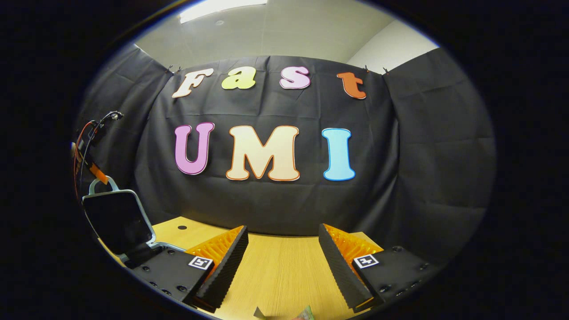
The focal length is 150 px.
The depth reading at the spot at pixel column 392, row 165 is 28.0 inches.
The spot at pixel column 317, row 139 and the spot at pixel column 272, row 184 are 13.6 inches apart.
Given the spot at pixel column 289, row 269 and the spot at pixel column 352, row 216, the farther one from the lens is the spot at pixel column 352, row 216.
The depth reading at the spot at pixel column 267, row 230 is 27.0 inches.
